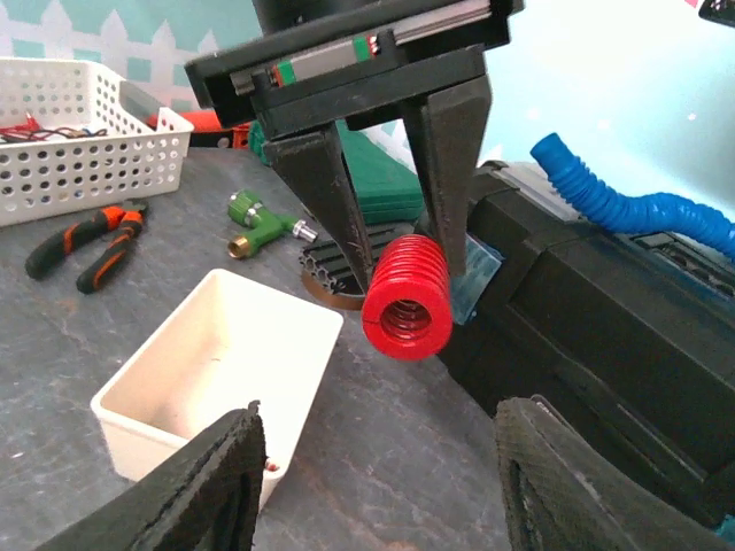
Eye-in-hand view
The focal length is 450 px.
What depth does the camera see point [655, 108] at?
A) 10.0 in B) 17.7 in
B

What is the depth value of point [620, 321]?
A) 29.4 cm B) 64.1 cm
A

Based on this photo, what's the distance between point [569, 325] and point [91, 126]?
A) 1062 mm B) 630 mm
B

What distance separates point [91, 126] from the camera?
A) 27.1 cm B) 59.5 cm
B

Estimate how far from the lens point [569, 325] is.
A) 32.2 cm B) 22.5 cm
A

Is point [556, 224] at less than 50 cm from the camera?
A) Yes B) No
A

